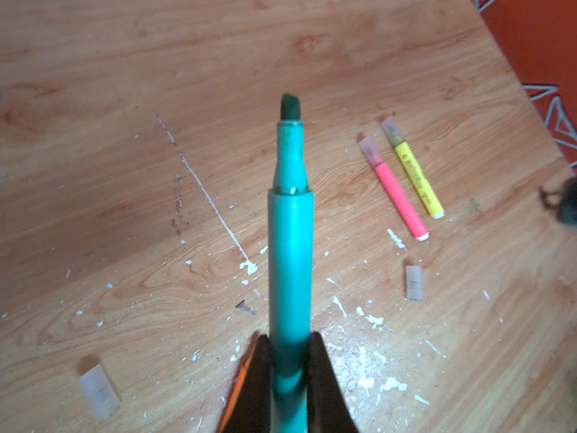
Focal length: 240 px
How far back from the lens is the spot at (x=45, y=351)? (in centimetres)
Its depth is about 18.7 cm.

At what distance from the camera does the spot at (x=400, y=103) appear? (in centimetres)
I'd say 33.7 cm.

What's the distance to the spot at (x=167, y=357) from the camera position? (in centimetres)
The camera is 20.9 cm from the spot at (x=167, y=357).

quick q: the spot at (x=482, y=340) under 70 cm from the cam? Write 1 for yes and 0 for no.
1

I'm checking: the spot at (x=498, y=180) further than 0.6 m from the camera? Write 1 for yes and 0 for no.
0

